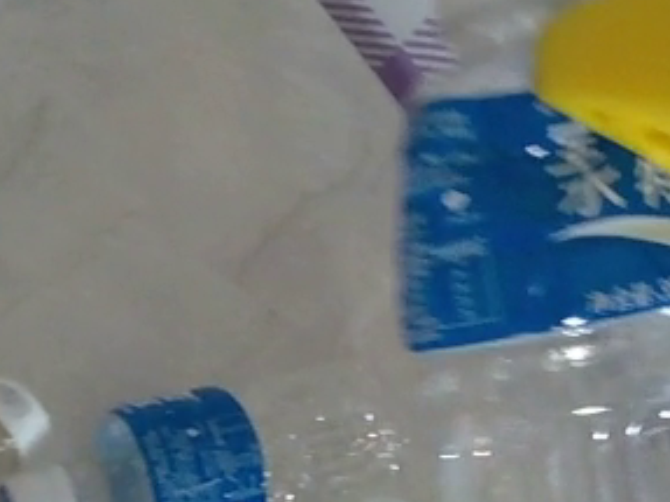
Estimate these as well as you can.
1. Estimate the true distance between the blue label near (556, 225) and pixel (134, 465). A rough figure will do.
The blue label near (556, 225) and pixel (134, 465) are 9 inches apart.
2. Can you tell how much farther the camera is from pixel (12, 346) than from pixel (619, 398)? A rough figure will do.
Seen from the camera, pixel (12, 346) lies further off than pixel (619, 398) by about 9 inches.
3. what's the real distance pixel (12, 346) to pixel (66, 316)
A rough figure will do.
The actual distance between pixel (12, 346) and pixel (66, 316) is close to 1 inch.
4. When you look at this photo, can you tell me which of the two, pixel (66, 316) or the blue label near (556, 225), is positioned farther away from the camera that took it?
Between pixel (66, 316) and the blue label near (556, 225), the object deeper in the scene is pixel (66, 316).
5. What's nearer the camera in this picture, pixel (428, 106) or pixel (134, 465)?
Between pixel (428, 106) and pixel (134, 465), the lens is nearest to pixel (428, 106).
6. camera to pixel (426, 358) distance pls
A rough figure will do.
Pixel (426, 358) lies at roughly 7 inches from the camera.
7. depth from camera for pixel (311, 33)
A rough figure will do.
From the lens, pixel (311, 33) is about 24 inches away.
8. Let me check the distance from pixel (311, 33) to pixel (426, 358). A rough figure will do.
The straight-line distance between pixel (311, 33) and pixel (426, 358) is 18 inches.
